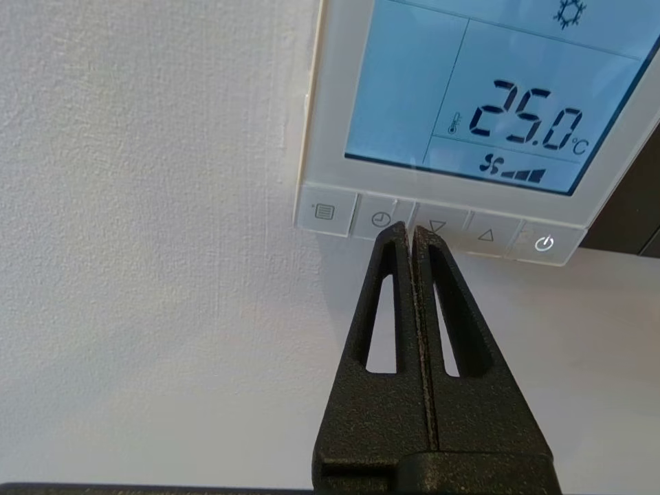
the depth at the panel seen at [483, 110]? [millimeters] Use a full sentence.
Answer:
Measured from the camera, the panel seen at [483, 110] is 99 millimeters away.
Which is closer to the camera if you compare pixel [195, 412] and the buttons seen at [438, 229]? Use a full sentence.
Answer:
Comparing pixel [195, 412] and the buttons seen at [438, 229], the smaller distance from the camera belongs to the buttons seen at [438, 229].
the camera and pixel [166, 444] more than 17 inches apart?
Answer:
Nope
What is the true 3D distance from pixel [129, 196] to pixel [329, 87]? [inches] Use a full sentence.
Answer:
Between pixel [129, 196] and pixel [329, 87], the distance is 3 inches.
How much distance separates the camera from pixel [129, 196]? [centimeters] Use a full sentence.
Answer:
The distance between the lens and pixel [129, 196] is 14 centimeters.
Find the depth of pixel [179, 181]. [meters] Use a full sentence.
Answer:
The distance from the camera to pixel [179, 181] is 0.13 meters.
